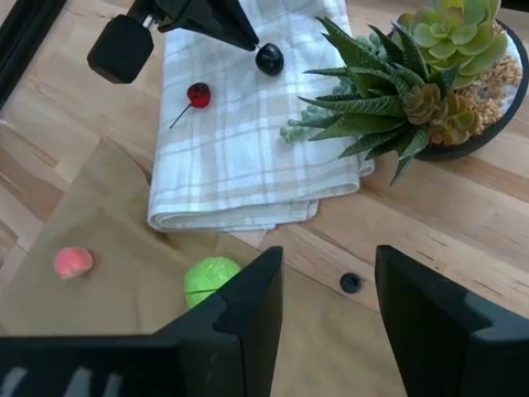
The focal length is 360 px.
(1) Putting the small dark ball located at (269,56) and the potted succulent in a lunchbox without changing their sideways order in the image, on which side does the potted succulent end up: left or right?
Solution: right
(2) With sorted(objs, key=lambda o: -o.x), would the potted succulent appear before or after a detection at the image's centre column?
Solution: before
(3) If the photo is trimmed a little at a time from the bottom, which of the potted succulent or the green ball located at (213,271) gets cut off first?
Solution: the green ball
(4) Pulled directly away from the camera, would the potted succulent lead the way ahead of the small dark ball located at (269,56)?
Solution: no
